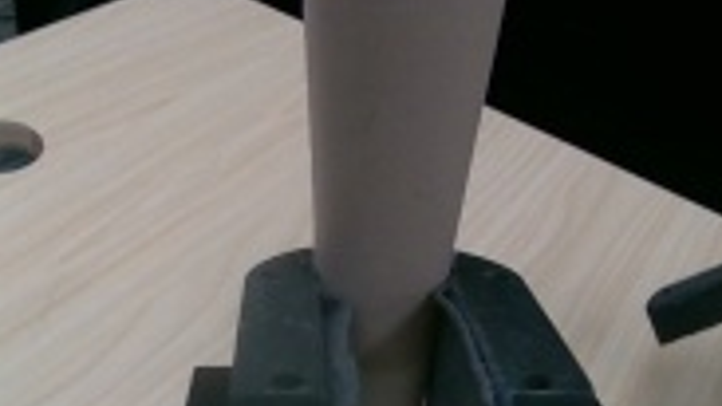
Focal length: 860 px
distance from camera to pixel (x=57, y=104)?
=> 47.3 centimetres.
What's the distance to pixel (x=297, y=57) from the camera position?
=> 57.3 centimetres.
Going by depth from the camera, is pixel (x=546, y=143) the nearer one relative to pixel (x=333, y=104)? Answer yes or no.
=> No.
